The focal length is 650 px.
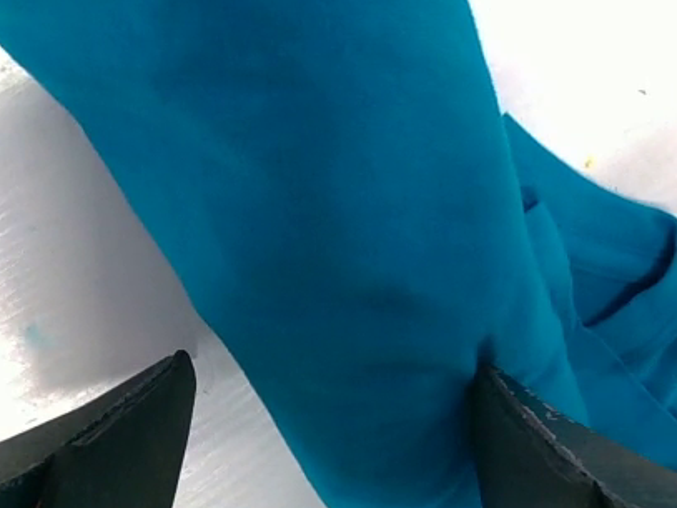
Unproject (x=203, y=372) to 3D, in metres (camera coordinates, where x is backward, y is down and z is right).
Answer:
(-0.160, 0.029, -0.033)

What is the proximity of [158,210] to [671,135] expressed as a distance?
0.455 feet

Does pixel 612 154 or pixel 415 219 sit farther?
pixel 612 154

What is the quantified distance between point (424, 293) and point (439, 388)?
23mm

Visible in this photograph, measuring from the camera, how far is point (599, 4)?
15.7 cm

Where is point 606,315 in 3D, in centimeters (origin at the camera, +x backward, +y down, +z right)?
(-18.9, 1.8, 7.9)

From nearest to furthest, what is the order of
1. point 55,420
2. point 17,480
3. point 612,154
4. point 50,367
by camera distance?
point 17,480 → point 55,420 → point 50,367 → point 612,154

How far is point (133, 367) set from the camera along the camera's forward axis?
154 mm

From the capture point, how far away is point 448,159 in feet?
0.422

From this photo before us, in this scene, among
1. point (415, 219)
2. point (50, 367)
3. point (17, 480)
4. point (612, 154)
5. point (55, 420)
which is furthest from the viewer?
point (612, 154)

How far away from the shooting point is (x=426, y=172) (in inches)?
5.00

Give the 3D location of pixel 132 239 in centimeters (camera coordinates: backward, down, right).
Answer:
(-14.3, -0.3, -4.5)

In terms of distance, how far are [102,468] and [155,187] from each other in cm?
5.1

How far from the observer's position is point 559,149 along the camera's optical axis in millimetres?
169

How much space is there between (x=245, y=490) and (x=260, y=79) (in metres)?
0.114

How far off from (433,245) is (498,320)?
26mm

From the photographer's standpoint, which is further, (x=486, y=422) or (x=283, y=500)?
(x=283, y=500)

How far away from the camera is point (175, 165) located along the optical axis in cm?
11.9

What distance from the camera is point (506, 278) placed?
0.141m

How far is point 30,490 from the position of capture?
77mm

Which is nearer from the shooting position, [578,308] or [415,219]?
[415,219]

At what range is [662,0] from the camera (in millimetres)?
162

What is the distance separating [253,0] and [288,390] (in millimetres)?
74
